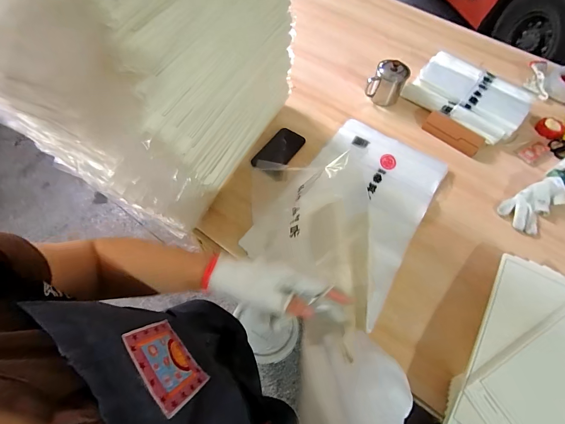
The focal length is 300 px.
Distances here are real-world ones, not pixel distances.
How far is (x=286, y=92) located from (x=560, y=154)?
2.440 ft

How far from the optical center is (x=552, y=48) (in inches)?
72.13

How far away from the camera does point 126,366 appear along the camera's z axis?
249 mm

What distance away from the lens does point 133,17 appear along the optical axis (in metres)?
0.28

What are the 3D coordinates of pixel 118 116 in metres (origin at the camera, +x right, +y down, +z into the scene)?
(-0.181, -0.105, 0.330)

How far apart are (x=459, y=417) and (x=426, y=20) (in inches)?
46.44

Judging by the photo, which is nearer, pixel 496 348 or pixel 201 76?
pixel 201 76

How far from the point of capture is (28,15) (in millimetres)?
213

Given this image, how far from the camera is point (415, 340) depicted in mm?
555

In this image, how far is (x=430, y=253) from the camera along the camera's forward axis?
0.66 m

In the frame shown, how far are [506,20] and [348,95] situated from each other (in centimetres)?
192.3

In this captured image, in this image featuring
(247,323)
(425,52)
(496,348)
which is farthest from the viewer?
(247,323)

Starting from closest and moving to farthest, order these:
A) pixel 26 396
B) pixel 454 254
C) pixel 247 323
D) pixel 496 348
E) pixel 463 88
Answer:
pixel 26 396 → pixel 496 348 → pixel 454 254 → pixel 463 88 → pixel 247 323

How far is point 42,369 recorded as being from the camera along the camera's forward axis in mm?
200

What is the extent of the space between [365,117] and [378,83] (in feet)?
0.33

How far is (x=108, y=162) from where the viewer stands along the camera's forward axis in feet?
1.12

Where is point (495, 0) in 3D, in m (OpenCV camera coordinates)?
(1.476, -1.470, 2.074)

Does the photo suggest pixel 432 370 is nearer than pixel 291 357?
Yes

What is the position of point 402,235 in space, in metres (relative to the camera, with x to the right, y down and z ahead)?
(0.264, 0.052, 0.658)

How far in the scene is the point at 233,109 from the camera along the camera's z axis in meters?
0.53

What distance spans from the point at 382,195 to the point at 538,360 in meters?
0.41

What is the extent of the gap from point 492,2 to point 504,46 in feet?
5.23

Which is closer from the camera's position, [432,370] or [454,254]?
[432,370]
